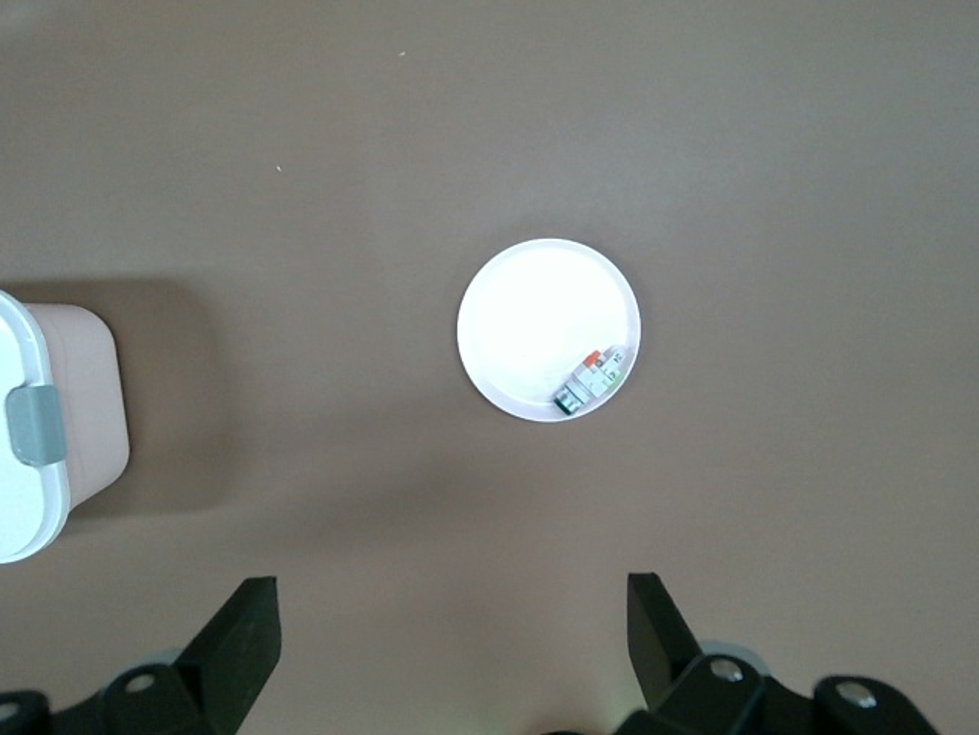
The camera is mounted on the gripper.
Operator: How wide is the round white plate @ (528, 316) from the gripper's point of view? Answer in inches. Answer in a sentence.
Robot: I'd put it at 7.4 inches.
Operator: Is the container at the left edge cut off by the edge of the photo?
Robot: Yes, only part of the container is in view.
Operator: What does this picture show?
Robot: A small bottle-like item with a printed label lies on a round white dish, with a pale lidded container to the left and black gripper fingers at the bottom.
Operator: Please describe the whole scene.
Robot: A plain grey-brown surface holds a round white dish with a small white, orange and dark green item near its lower right rim. A pale container with a lid and a grey-blue clip is partly visible at the left edge, casting a shadow to its right. Two black gripper fingers reach in from the bottom of the picture.
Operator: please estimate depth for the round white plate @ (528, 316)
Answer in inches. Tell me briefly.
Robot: Depth: 24.1 inches.
